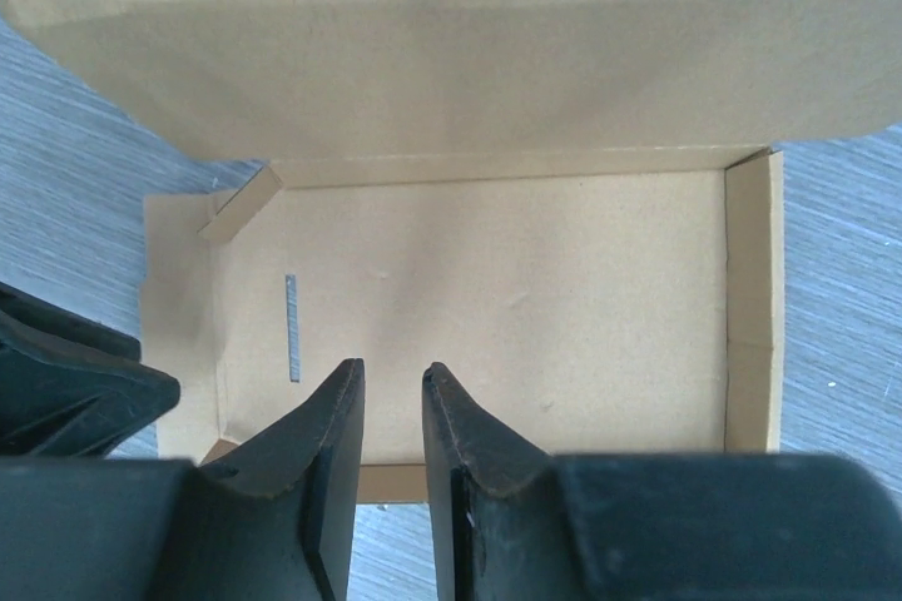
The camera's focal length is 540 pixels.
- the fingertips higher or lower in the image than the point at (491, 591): higher
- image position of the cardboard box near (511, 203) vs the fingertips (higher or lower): higher
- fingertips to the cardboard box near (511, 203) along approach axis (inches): 4.3
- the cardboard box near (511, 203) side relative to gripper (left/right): right
